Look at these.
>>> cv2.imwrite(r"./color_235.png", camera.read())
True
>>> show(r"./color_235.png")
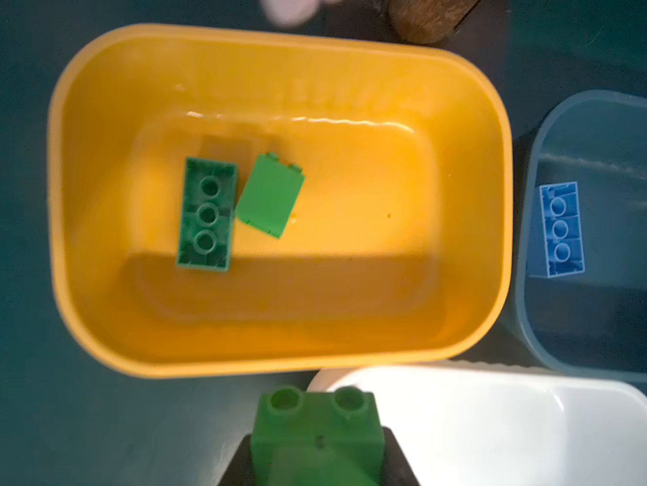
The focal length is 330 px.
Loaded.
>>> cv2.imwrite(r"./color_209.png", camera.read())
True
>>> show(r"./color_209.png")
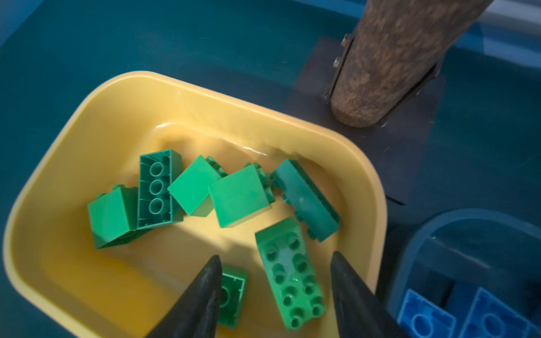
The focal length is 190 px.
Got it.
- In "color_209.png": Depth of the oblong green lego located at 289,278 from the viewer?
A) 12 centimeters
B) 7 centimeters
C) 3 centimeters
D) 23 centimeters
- A
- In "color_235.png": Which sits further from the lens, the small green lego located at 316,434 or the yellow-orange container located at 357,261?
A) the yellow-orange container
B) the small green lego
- A
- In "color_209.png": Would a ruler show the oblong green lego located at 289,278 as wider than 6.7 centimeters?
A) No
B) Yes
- A
